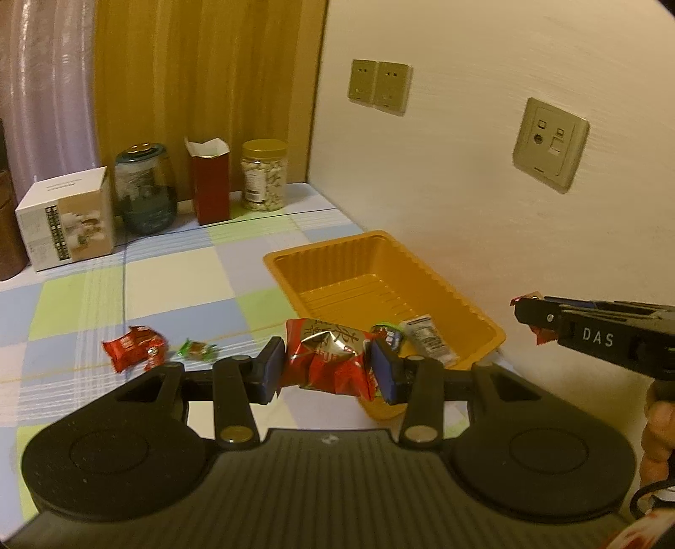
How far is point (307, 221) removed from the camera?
0.646 metres

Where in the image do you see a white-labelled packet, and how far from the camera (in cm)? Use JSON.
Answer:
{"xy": [428, 337], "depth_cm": 38.4}

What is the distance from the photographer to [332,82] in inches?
24.35

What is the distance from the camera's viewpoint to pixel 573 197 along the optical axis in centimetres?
26.8

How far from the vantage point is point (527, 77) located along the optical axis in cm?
26.9

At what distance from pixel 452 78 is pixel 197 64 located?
487 mm

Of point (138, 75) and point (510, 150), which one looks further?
point (138, 75)

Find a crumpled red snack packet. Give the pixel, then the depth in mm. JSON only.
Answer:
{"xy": [326, 359], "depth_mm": 138}

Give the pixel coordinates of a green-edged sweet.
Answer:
(386, 329)

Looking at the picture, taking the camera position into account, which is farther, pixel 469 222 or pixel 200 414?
pixel 469 222

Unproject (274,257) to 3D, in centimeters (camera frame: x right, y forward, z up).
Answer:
(-7.2, 42.0, 1.3)

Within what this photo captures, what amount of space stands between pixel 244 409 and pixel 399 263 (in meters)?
0.428

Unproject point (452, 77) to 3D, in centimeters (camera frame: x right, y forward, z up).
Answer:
(17.7, 36.4, 27.0)

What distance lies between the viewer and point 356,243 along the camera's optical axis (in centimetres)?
48.6

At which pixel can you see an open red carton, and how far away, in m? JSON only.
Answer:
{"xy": [210, 181], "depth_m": 0.546}

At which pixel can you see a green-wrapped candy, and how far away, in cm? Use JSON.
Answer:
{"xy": [196, 349], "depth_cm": 34.4}

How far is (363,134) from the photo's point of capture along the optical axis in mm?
574

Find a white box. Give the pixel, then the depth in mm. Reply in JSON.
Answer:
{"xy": [68, 219], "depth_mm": 404}

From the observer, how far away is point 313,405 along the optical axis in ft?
1.051

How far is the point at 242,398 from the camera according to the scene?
2.98 inches

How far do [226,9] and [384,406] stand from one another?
72.8 cm

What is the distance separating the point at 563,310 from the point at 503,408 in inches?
4.89

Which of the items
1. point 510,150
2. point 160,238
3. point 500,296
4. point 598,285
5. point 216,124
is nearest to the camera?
point 598,285
